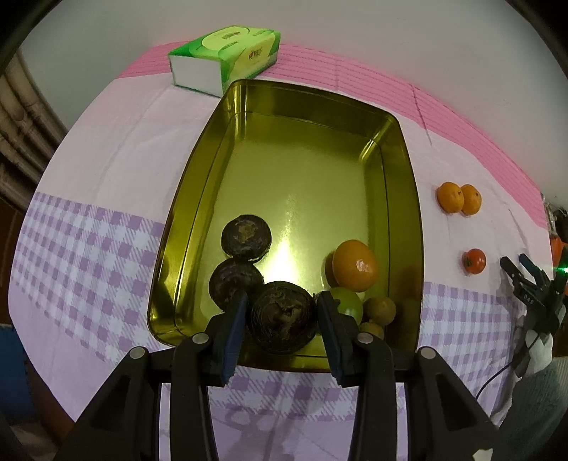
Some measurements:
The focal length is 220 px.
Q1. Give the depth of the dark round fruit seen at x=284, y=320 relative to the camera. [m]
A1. It's 0.105 meters away.

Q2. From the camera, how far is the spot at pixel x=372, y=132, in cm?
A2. About 21.3 centimeters from the camera.

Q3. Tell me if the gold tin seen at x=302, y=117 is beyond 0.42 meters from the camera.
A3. Nope.

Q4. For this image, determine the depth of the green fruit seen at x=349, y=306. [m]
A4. 0.136 meters from the camera.

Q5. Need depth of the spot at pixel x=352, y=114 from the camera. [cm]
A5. Depth: 19.8 centimeters.

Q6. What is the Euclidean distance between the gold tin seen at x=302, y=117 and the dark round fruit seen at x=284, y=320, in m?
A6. About 0.212 meters, straight-line.

